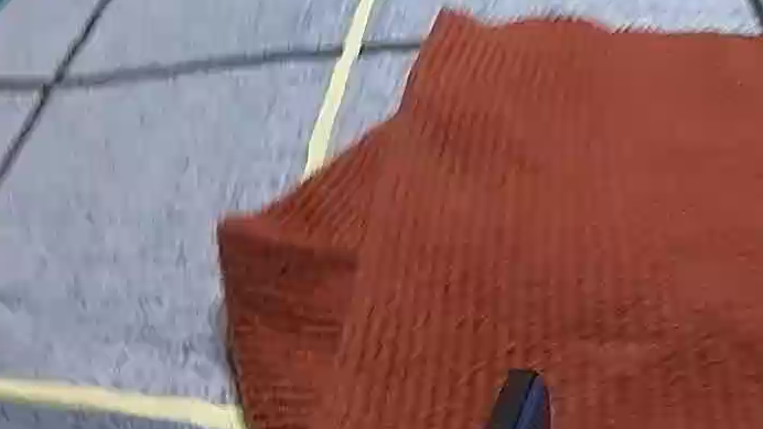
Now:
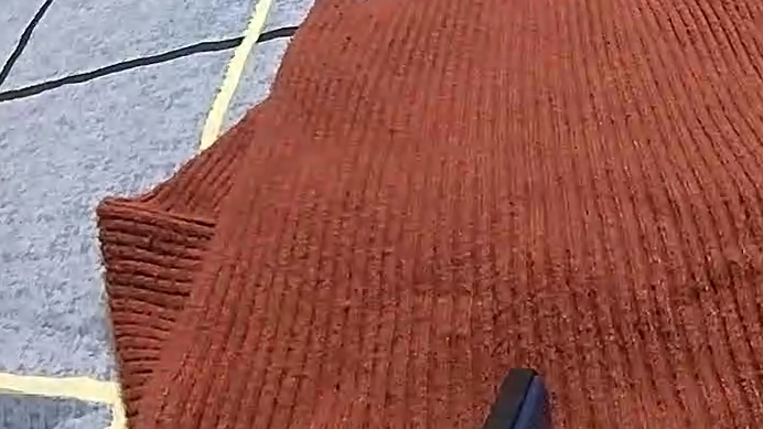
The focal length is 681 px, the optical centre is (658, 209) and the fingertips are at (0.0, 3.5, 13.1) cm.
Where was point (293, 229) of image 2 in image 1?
[444, 268]
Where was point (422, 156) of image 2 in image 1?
[564, 197]
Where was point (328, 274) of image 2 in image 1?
[485, 315]
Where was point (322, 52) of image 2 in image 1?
[451, 79]
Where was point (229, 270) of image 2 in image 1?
[384, 306]
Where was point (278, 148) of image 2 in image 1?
[416, 179]
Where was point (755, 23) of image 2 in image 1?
out of view
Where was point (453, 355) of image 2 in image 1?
[618, 399]
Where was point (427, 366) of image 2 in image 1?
[592, 411]
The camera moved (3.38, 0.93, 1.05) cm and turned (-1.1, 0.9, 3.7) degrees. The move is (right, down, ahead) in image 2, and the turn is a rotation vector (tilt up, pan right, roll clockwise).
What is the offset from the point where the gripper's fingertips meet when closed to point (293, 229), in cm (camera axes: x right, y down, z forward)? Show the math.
Same point in image 1: (444, 268)
Lens distortion: too large to triangulate
Depth ≈ 14.1 cm
Right of the camera ≈ -8.4 cm
Down from the camera ≈ 0.5 cm
From the fingertips = (right, down, depth) - fingertips = (-8.4, 0.5, 14.1) - (0.0, 3.5, 13.1) = (-8.4, -3.0, 1.0) cm
Between the fingers? no
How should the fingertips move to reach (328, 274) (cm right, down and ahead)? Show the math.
Same point in image 1: (485, 315)
Lens distortion: too large to triangulate
Depth ≈ 13.5 cm
Right of the camera ≈ -7.2 cm
Down from the camera ≈ 1.4 cm
From the fingertips = (right, down, depth) - fingertips = (-7.2, 1.4, 13.5) - (0.0, 3.5, 13.1) = (-7.2, -2.1, 0.4) cm
Between the fingers? no
